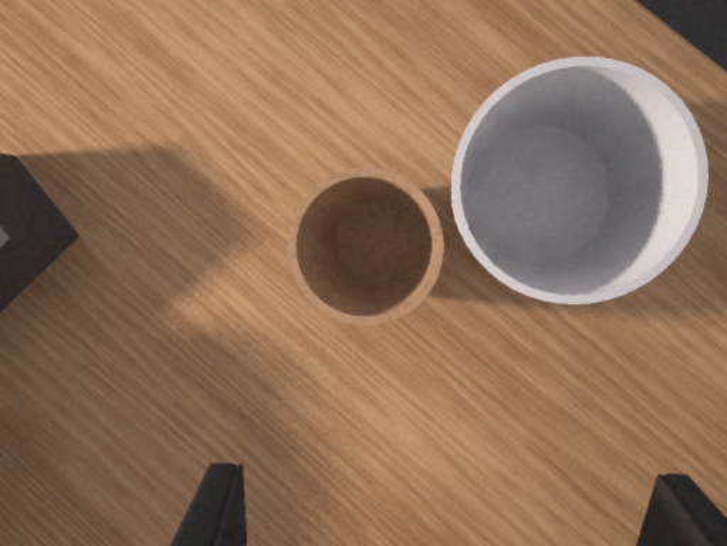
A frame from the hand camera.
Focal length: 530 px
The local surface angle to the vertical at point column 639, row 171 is 4 deg.
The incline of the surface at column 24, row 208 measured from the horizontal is 90 deg.
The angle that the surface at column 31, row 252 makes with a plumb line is 0 deg.
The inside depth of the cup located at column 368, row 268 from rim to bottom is 0.042 metres.
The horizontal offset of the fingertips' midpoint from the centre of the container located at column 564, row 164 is 0.072 metres.
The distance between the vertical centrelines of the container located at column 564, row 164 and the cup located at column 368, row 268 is 0.063 metres.
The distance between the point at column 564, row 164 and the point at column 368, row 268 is 0.085 metres.
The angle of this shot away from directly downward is 10 deg.
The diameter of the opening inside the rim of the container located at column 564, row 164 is 0.061 metres.
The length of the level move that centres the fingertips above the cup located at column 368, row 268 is 0.053 metres.
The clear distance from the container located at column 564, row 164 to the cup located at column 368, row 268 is 0.005 metres.
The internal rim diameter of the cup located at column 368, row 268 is 0.046 metres.
